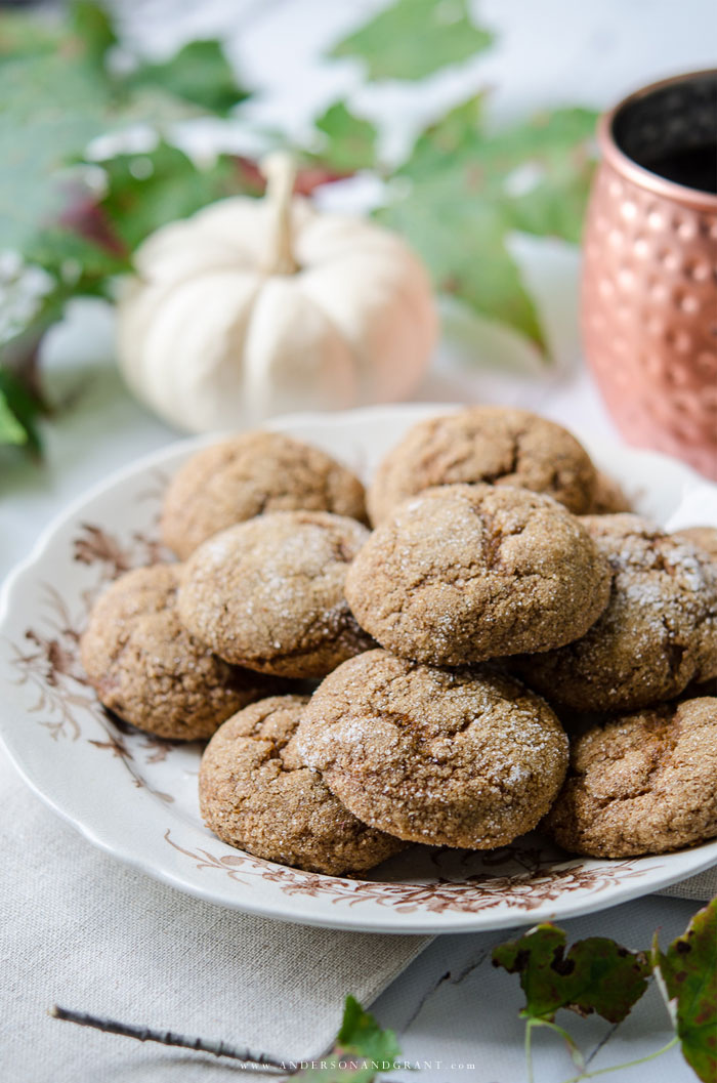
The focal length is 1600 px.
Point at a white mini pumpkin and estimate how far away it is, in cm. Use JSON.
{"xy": [271, 314], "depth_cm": 46.1}
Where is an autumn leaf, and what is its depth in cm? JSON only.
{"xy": [574, 973], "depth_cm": 30.1}
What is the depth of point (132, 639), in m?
0.360
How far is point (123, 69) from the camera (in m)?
0.595
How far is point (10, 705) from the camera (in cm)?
34.9
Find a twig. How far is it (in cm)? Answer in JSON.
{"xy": [170, 1039], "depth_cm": 31.0}
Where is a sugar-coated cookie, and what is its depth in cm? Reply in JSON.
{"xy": [477, 576], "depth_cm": 32.7}
